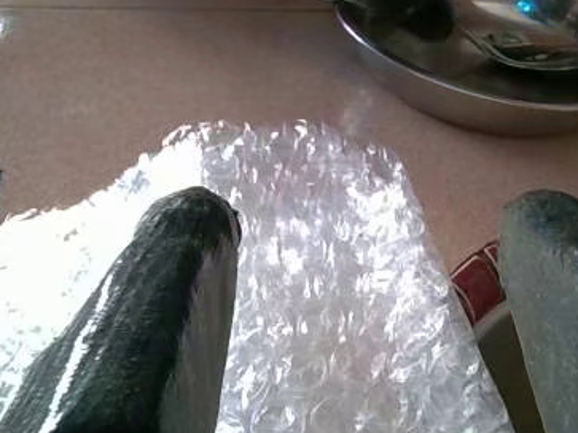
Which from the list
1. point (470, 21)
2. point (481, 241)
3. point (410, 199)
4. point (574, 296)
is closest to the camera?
point (574, 296)

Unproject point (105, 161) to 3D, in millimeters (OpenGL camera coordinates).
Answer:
(-73, 23, -260)

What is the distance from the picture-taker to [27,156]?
0.260 meters

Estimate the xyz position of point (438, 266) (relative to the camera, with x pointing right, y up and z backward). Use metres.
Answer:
(0.039, -0.013, -0.166)

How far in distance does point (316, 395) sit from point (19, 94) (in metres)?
0.220

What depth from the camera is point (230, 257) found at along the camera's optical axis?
0.099 metres

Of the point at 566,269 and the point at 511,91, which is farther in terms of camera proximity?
the point at 511,91

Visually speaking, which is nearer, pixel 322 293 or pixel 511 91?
pixel 322 293

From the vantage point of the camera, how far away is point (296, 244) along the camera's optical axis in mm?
171

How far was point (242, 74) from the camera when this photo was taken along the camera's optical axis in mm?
315

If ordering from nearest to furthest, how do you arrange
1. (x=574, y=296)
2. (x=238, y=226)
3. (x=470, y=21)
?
(x=574, y=296) < (x=238, y=226) < (x=470, y=21)

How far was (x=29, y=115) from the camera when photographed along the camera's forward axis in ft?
0.922

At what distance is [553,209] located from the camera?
0.087 m

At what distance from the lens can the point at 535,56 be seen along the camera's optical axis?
32.2 centimetres

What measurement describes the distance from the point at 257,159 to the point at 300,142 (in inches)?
0.59

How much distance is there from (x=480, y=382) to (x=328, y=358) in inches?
1.36

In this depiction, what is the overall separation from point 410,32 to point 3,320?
0.241 meters

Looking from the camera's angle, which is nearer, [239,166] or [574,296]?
[574,296]

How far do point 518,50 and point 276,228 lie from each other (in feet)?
0.711

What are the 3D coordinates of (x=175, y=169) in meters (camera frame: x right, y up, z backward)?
(-0.034, 0.015, -0.192)

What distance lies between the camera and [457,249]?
23.3cm

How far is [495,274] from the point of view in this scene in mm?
224

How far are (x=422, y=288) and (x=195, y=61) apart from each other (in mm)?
207
